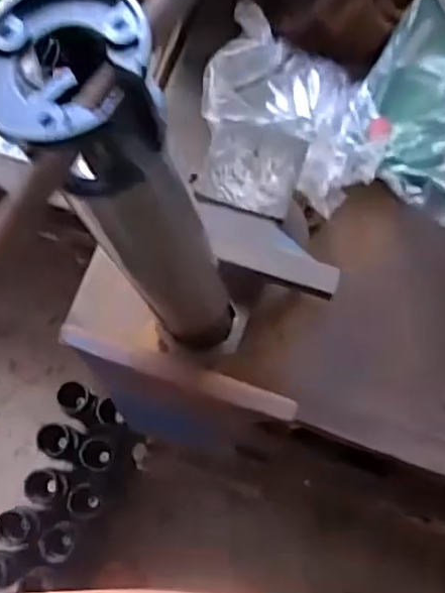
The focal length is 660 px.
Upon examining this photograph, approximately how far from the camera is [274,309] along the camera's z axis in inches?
29.33

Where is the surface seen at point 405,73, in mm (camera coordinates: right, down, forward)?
(192, -236, 747)

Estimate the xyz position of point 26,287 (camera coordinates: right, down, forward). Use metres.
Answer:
(-0.443, -0.015, 1.455)

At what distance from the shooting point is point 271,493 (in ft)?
4.53

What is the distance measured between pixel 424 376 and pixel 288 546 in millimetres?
781

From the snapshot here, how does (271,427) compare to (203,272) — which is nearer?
(203,272)

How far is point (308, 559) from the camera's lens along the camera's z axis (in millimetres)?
1382

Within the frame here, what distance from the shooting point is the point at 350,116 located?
724 mm

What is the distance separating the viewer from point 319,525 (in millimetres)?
1375

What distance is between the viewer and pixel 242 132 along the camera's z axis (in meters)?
0.65

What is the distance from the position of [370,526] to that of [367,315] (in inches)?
29.80

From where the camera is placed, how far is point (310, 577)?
1.38 metres

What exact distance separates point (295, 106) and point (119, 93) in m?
0.46

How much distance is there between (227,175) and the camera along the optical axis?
2.062ft

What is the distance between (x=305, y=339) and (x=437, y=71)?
12.57 inches

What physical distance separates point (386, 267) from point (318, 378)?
0.479 ft

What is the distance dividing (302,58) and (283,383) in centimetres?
36.2

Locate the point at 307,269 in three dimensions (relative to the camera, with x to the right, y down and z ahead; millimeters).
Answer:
(67, -20, 550)

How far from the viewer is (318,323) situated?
2.465 feet
